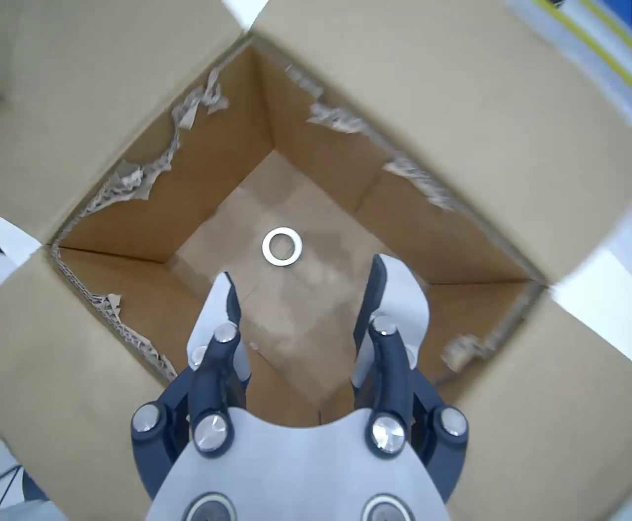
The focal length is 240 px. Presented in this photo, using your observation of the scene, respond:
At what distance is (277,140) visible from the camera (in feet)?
1.014

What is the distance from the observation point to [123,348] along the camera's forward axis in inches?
6.40

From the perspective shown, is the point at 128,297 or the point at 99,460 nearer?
the point at 99,460

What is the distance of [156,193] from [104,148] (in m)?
0.055

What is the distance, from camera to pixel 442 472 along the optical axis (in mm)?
66

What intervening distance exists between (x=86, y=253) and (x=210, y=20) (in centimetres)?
21.7

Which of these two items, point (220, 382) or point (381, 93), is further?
point (381, 93)

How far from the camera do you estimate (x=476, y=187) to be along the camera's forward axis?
0.175 metres

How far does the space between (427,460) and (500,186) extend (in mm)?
187

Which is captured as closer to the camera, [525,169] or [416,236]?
[525,169]

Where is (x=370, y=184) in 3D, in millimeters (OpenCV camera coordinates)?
(57, -72, 234)

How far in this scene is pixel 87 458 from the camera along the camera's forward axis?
5.81 inches

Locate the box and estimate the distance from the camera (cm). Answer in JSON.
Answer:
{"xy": [222, 148], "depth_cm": 24.9}

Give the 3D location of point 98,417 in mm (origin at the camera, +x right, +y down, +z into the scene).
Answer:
(-143, 106, 153)

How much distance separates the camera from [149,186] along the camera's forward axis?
8.19 inches

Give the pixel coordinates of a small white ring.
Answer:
(281, 245)

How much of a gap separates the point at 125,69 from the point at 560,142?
12.68 inches

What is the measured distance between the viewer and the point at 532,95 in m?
0.163

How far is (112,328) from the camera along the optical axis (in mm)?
167
